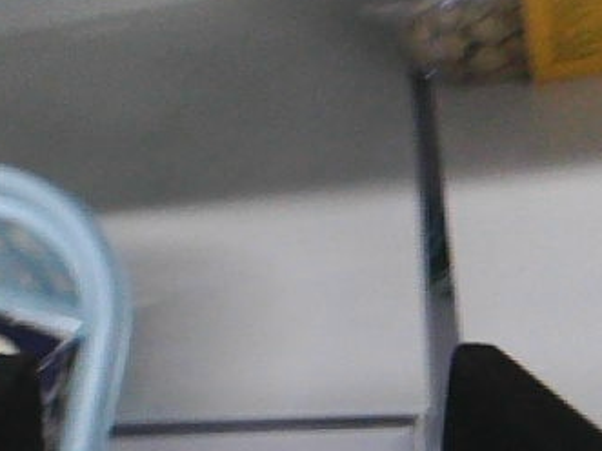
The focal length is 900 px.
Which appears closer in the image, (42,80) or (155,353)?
(155,353)

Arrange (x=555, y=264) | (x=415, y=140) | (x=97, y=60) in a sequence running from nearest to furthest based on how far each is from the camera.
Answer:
(x=555, y=264) → (x=415, y=140) → (x=97, y=60)

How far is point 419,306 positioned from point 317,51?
0.21m

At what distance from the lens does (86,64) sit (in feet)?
2.08

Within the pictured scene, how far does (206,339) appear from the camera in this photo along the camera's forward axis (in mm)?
452

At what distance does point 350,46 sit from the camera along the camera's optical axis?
0.57 meters

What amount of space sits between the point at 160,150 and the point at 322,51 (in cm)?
12.1

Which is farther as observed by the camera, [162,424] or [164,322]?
[164,322]

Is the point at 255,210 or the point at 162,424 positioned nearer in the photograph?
the point at 162,424

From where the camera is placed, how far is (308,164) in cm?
51.0

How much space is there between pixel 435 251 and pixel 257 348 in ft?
0.34

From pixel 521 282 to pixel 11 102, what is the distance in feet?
1.27

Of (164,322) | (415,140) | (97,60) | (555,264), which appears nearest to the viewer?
(555,264)

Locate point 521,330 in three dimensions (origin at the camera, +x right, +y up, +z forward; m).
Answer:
(0.097, -0.046, 0.409)

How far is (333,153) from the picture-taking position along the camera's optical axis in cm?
51.0

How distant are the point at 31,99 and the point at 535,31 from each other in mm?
355

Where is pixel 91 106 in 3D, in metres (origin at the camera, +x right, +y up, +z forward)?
(-0.142, 0.081, 0.601)

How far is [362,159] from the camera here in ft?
1.65

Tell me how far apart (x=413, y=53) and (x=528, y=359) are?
0.600 ft

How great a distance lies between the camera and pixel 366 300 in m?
0.44

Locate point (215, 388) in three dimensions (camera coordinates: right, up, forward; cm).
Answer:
(-4.1, -7.9, 43.2)

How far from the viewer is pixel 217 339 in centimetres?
45.0

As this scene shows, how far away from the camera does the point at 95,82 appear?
616 mm
